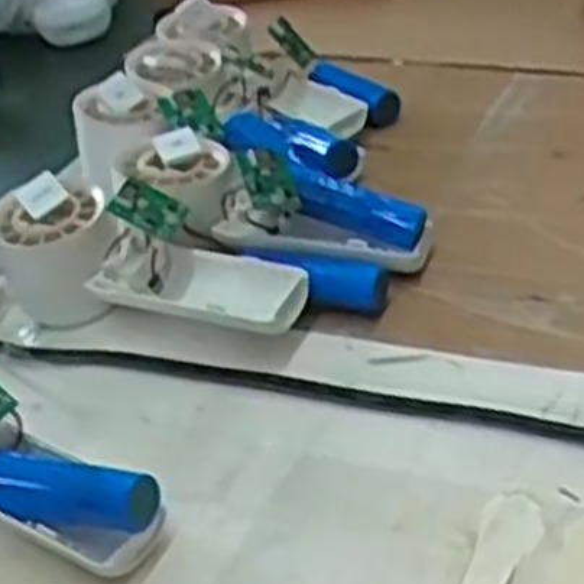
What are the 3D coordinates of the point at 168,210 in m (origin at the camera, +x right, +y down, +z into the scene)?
(-0.057, -0.038, 0.538)

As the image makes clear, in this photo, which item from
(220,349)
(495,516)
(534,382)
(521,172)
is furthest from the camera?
(521,172)

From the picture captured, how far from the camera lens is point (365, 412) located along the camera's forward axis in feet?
1.551

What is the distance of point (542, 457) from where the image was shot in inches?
16.92

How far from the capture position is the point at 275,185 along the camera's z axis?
0.551m

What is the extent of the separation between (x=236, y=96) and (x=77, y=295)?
0.194m

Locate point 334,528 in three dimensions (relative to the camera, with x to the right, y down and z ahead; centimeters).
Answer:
(1.6, 8.9, 42.8)

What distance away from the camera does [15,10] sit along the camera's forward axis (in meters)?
0.953

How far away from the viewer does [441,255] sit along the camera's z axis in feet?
1.841

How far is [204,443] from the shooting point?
47.9 centimetres

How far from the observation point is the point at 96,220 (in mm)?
547

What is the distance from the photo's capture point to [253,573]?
1.358 ft

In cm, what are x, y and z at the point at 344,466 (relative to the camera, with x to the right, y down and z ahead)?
(2.1, 6.9, 45.3)

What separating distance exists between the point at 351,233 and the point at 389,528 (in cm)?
17.8

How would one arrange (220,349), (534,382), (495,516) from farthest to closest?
(220,349) → (534,382) → (495,516)

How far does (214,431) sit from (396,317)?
10.2 cm

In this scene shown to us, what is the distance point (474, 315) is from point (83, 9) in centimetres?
54.2

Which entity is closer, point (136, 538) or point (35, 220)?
point (136, 538)

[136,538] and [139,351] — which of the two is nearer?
[136,538]

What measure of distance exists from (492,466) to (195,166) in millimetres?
225

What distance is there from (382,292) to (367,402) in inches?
2.58

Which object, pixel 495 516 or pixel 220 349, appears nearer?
pixel 495 516

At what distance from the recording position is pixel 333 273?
20.88 inches
